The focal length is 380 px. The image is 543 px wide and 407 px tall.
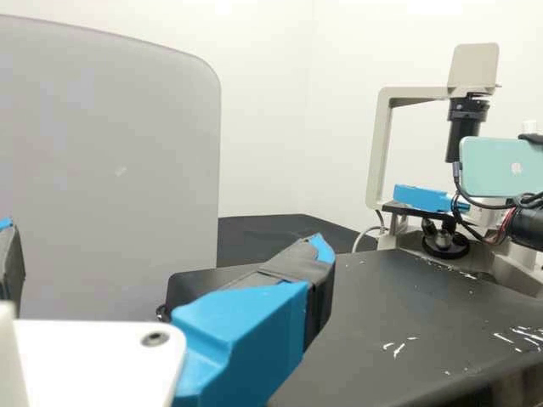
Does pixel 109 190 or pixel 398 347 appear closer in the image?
pixel 398 347

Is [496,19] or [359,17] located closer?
[496,19]

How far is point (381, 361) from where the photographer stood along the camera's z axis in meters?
0.278

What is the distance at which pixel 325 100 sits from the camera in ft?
4.214

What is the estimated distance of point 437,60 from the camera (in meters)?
0.996

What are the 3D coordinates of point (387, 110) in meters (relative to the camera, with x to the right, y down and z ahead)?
(0.210, -0.168, 0.690)

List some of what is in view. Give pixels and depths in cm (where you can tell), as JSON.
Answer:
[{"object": "mint phone", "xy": [500, 166]}, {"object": "glossy black plate", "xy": [408, 314], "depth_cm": 35.7}, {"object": "microscope", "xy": [424, 144], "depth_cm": 104.9}, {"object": "large white box", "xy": [101, 169], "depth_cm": 37.7}]

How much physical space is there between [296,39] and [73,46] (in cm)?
105.7

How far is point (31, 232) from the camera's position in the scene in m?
0.350

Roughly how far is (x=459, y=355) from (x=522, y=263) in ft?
1.262

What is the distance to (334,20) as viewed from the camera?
1.240 m

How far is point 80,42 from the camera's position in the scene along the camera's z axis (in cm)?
35.0

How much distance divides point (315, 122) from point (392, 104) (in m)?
0.637

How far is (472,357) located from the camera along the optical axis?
0.291 metres

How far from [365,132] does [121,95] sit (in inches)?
35.83

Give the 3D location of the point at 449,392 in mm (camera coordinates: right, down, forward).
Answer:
(116, 122, 250)

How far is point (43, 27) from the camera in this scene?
1.083ft

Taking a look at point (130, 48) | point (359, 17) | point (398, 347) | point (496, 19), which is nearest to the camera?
point (398, 347)
